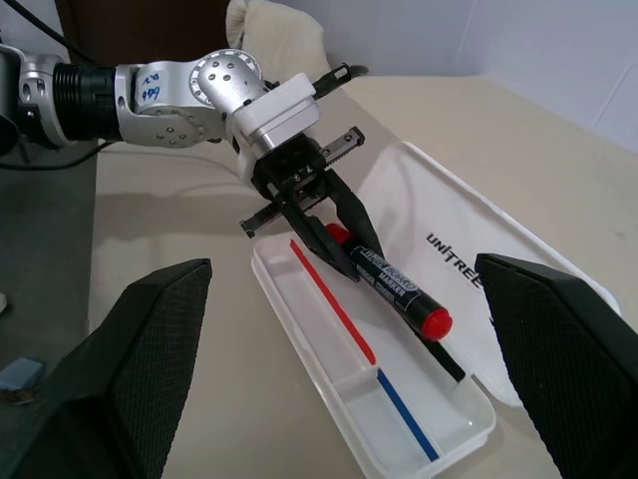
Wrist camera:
<question>the depth at the red marker?</question>
<answer>21.6 centimetres</answer>
<question>Set the gripper width for the red marker: how wide is it?</question>
<answer>1.8 centimetres</answer>
